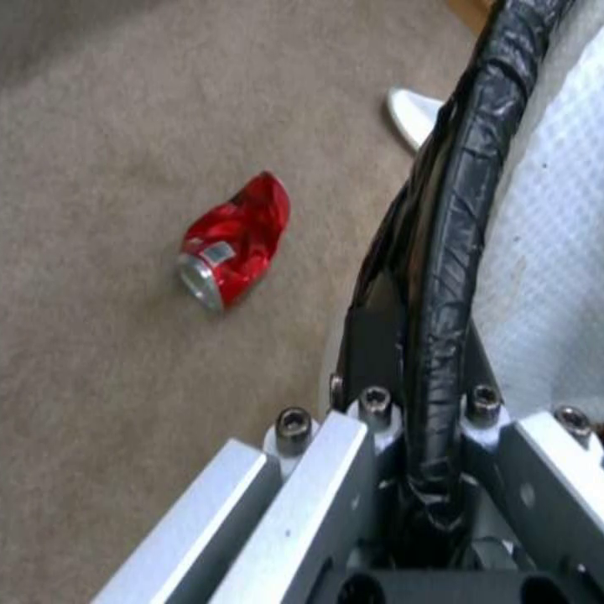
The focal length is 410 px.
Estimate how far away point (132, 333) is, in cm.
36.3
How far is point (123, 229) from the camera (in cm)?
39.5
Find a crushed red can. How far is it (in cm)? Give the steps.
Pixel: (235, 240)
Endpoints: (209, 211), (267, 268)
Size in pixels = sqrt((267 - 209)^2 + (268 - 211)^2) = 81 px
Real size ≈ 7.8 cm
Distance = focal length * real size / size in pixels = 410 * 7.8 / 81 = 39.5 cm
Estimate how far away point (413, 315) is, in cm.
9.3
